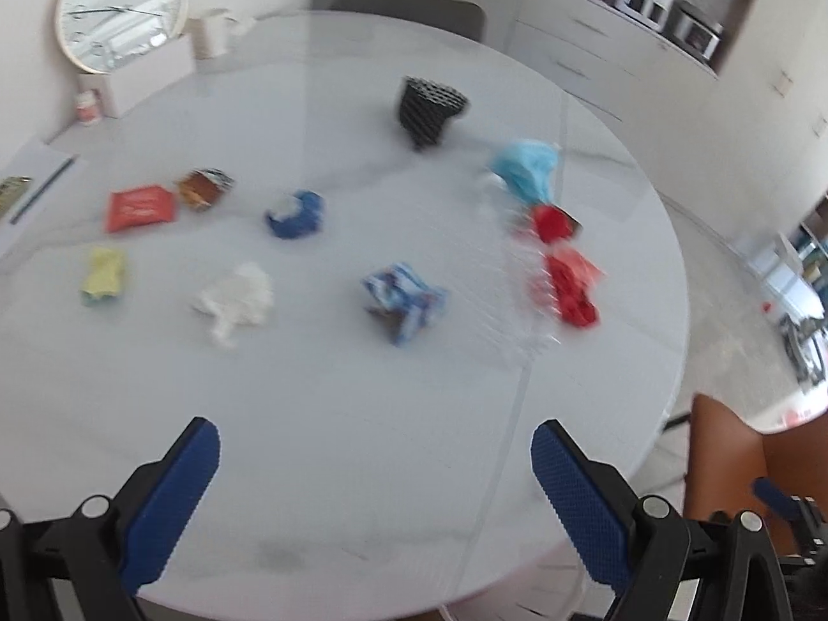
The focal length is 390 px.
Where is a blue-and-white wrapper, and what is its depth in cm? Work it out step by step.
Location: (401, 302)
Opposite edges: (381, 270), (426, 326)
Apparent size = sqrt((426 - 381)**2 + (326 - 270)**2) = 72 px
Actual size ~ 6.3 cm
Distance from the camera = focal length * actual size / apparent size = 390 * 6.3 / 72 = 34.1 cm
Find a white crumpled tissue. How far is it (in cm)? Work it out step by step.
Location: (235, 302)
Opposite edges: (220, 278), (253, 326)
Apparent size = sqrt((253 - 220)**2 + (326 - 278)**2) = 58 px
Actual size ~ 5.1 cm
Distance from the camera = focal length * actual size / apparent size = 390 * 5.1 / 58 = 34.3 cm
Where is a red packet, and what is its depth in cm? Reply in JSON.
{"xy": [140, 209], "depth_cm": 36.7}
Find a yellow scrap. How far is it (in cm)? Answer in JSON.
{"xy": [101, 275], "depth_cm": 30.8}
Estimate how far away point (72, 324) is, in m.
0.302
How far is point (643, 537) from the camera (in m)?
0.059
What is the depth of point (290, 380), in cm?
31.0
